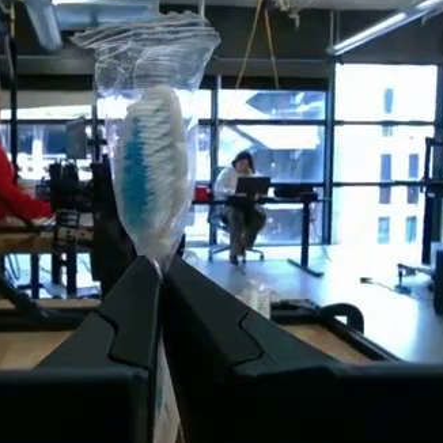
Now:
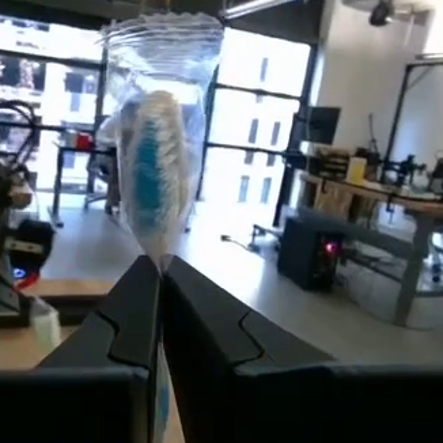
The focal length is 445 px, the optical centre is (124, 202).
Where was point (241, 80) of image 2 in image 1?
[362, 114]
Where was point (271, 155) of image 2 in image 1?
[410, 189]
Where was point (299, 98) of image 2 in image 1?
[434, 122]
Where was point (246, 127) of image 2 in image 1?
[376, 163]
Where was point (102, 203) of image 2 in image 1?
[226, 253]
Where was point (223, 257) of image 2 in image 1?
[366, 300]
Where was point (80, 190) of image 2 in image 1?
[204, 244]
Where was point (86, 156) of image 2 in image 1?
[206, 210]
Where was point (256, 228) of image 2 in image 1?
[402, 268]
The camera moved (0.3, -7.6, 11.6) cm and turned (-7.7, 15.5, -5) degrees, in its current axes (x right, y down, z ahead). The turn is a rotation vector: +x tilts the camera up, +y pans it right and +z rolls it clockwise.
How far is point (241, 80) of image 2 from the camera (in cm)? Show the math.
Same point in image 1: (362, 114)
Lens distortion: small
With the camera's turn undone = (362, 114) rotated by (7.7, -15.5, 5) degrees = (237, 77)
Shift in x = 237 − 241 = -4 px, too small to triangulate
Depth ≈ 496.5 cm
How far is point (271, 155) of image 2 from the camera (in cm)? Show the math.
Same point in image 1: (410, 189)
Lens distortion: small
With the camera's turn undone = (410, 189) rotated by (7.7, -15.5, 5) degrees = (266, 151)
Shift in x = 266 − 271 = -5 px, too small to triangulate
Depth ≈ 517.0 cm
